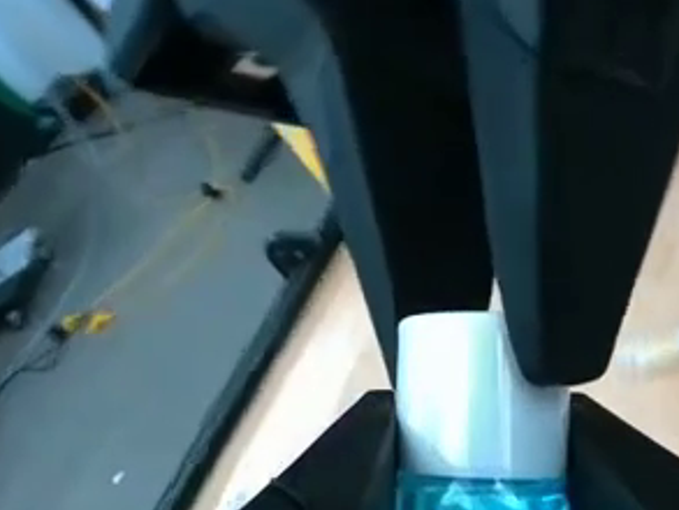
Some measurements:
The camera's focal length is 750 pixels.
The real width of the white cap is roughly 22 mm.
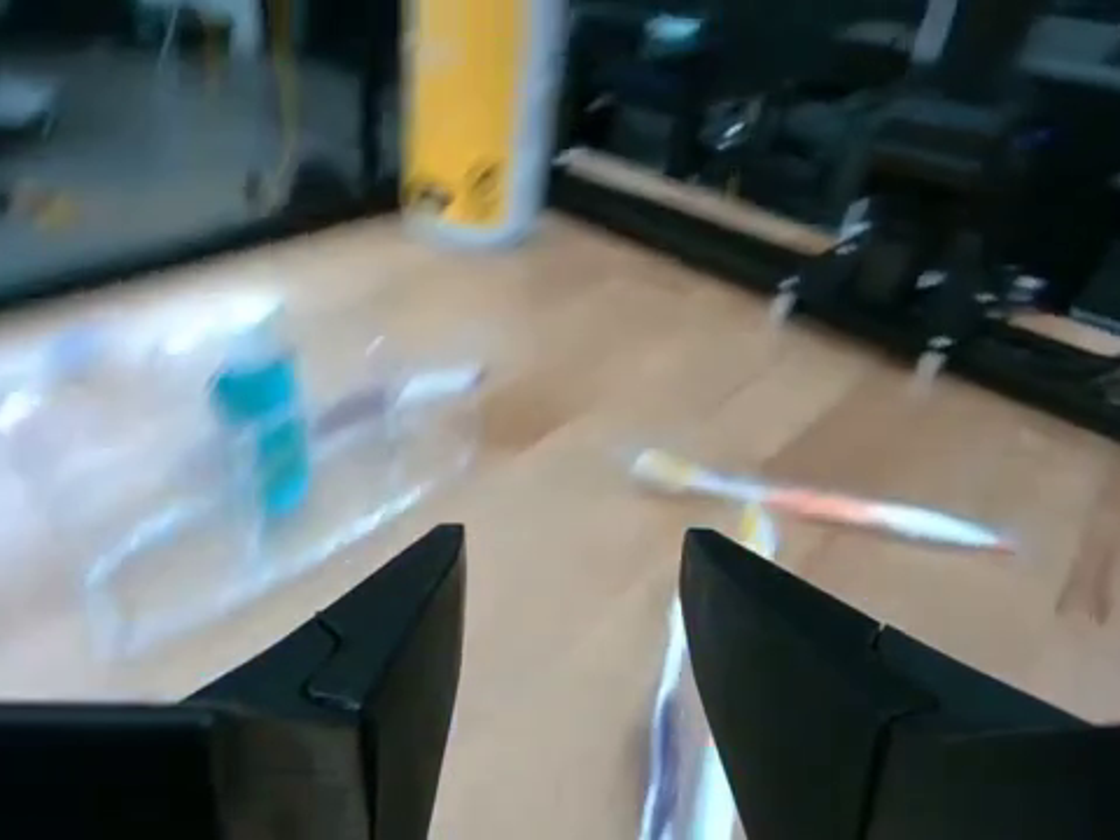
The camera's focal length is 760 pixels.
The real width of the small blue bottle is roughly 30 mm.
